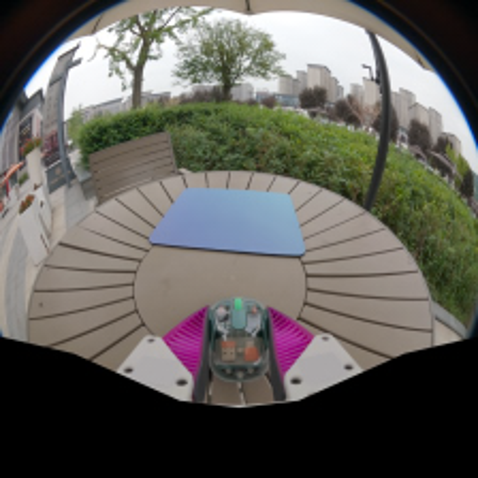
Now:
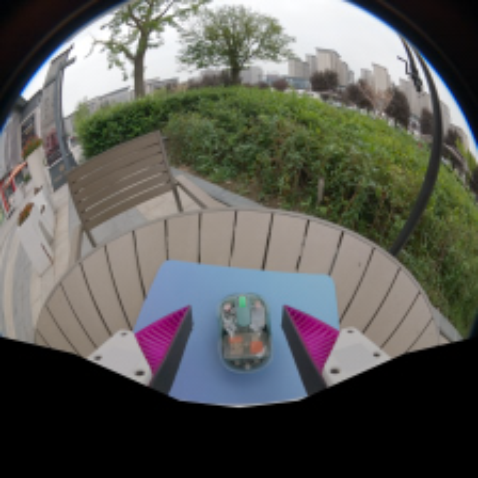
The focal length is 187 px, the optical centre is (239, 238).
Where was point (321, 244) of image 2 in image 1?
[283, 185]
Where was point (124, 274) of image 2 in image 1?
[156, 196]
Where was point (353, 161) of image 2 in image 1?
[327, 163]
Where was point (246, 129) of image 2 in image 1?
[235, 141]
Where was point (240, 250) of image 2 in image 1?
[233, 185]
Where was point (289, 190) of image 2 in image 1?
hidden
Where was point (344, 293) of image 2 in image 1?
[299, 202]
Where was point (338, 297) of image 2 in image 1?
[294, 203]
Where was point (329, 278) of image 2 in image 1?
[288, 195]
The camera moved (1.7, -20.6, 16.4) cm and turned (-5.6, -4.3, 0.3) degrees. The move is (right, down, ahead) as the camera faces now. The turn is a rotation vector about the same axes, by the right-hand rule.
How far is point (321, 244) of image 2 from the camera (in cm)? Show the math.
In image 1: (283, 185)
Lens distortion: too large to triangulate
Estimated depth ≈ 30.3 cm
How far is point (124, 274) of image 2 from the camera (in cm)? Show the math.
In image 1: (156, 196)
Lens distortion: too large to triangulate
Estimated depth ≈ 26.7 cm
